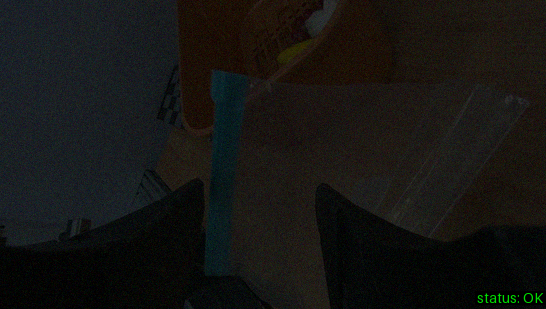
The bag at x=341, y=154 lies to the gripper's right.
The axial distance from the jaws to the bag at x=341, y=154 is 16.5 cm.
